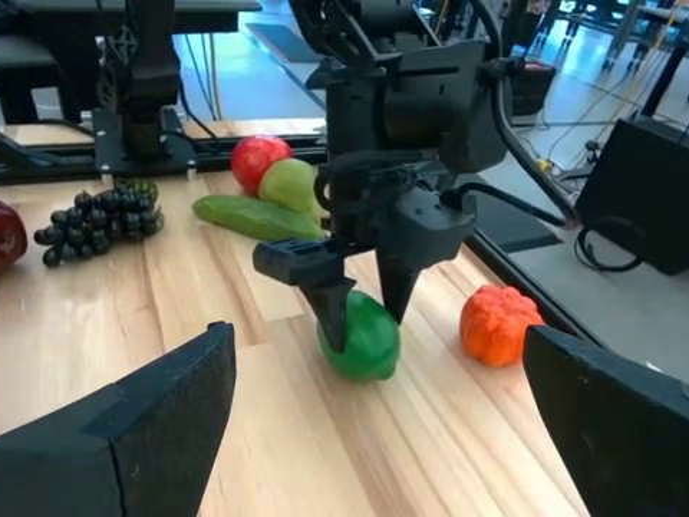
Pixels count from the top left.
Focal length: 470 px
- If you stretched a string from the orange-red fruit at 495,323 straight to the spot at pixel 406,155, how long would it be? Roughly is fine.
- 20 cm
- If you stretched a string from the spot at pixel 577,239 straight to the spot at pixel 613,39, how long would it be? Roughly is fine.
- 340 cm
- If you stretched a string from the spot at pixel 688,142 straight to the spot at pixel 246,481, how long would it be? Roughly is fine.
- 255 cm
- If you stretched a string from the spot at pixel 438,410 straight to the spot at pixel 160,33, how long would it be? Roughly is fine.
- 49 cm
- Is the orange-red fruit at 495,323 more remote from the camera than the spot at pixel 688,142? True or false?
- False
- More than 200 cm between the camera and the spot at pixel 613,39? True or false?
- True
